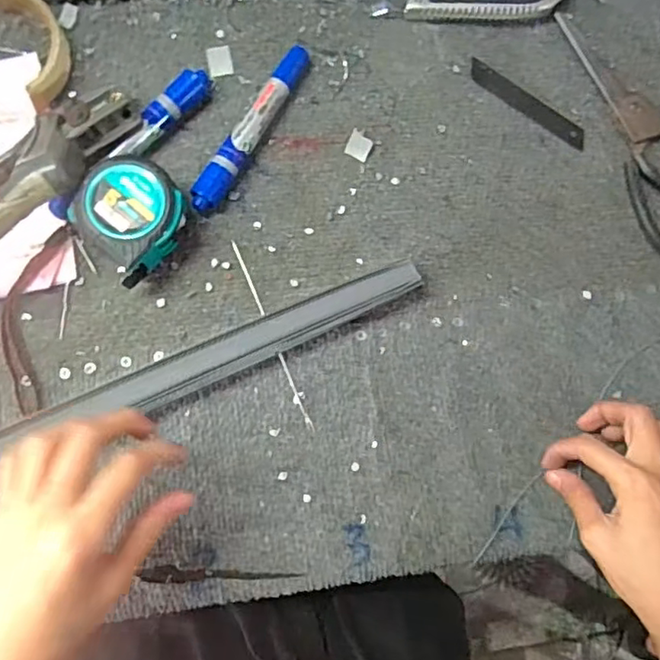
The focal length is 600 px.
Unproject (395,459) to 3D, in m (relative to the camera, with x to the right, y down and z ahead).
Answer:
(0.044, 0.086, 0.394)

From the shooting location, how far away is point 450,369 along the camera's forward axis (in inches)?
15.89

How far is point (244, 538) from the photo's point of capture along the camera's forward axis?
0.38 metres

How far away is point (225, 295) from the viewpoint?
1.327 feet

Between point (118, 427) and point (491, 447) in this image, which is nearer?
point (118, 427)

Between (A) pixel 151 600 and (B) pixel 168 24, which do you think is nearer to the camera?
(A) pixel 151 600

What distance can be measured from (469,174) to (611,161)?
4.13 inches

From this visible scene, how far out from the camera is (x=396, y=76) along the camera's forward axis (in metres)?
0.43

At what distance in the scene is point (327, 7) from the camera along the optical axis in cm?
43.5

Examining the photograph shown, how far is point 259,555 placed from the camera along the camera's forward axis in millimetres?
380

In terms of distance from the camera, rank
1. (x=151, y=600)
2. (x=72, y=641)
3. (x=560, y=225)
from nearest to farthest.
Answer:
(x=72, y=641) → (x=151, y=600) → (x=560, y=225)

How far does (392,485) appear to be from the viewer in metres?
0.39

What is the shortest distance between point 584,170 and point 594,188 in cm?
1.5

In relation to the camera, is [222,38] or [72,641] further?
[222,38]

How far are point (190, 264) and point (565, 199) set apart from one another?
26.9 centimetres

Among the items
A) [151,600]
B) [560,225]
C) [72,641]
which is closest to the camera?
[72,641]

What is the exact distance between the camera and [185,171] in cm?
41.6

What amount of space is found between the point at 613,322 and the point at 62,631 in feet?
1.23

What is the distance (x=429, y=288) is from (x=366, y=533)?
6.68 inches

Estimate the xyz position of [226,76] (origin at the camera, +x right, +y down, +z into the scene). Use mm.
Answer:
(-73, -179, 425)

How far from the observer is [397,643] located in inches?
15.95

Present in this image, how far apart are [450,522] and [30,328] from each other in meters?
0.30

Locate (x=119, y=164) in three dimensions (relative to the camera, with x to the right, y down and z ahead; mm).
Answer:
(-129, -102, 371)
